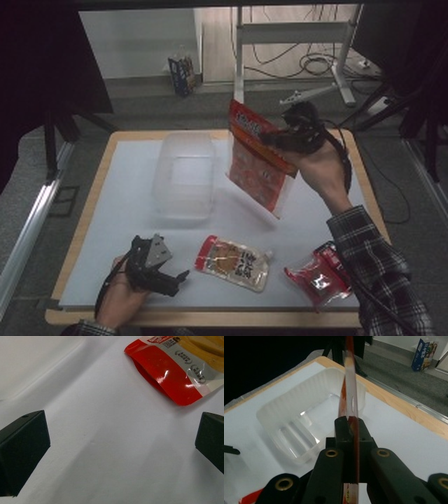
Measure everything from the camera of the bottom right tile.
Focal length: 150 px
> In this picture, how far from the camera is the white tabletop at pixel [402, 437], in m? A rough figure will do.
I'd estimate 0.37 m.
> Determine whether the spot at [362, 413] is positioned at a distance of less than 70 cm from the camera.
yes
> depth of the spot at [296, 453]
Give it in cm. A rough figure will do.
Approximately 37 cm.
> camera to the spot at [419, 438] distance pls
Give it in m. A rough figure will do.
Depth: 0.37 m.
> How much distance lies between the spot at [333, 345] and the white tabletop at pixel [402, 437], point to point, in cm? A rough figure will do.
It comes to 136 cm.
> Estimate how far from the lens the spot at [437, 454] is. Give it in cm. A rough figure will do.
Depth: 34 cm.
